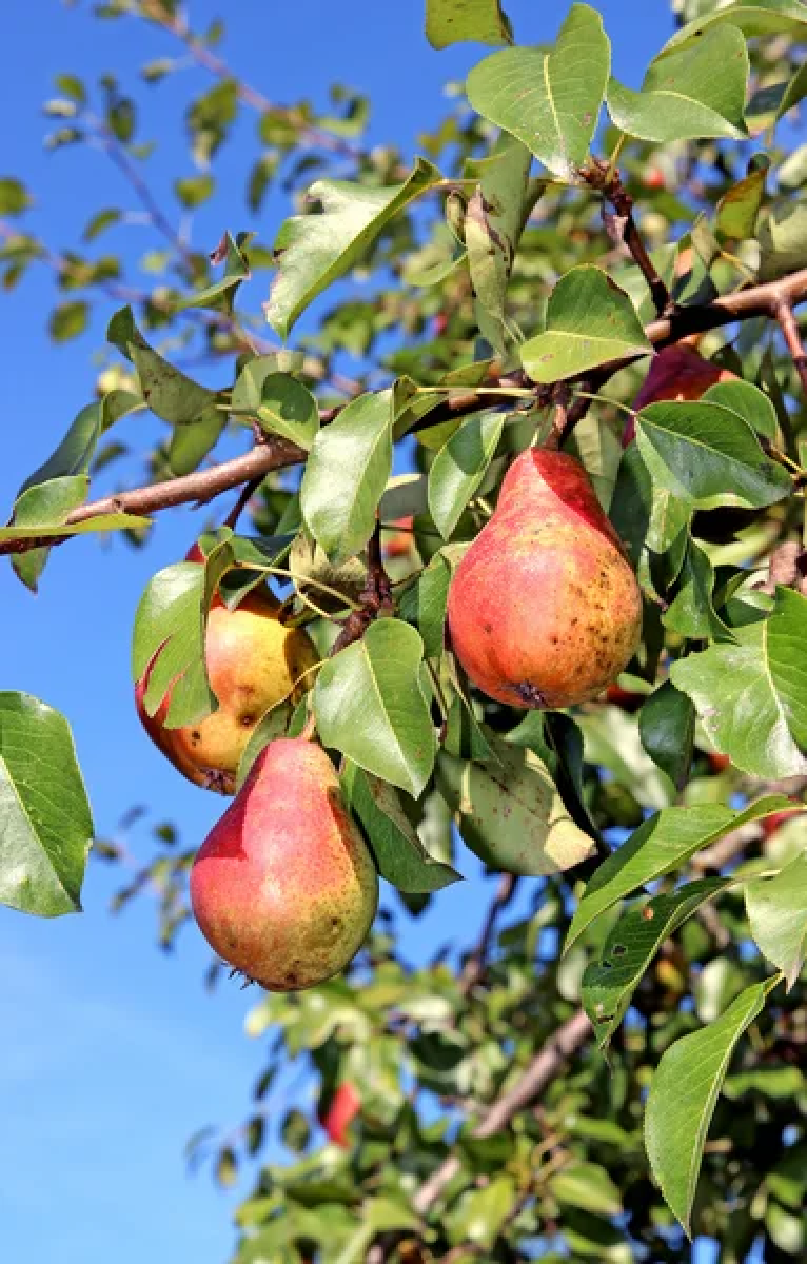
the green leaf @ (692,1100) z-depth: 771 mm
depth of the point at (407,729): 805 mm
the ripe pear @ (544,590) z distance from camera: 804 mm
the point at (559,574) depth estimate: 807 mm
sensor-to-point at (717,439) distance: 838 mm
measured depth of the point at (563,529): 824 mm
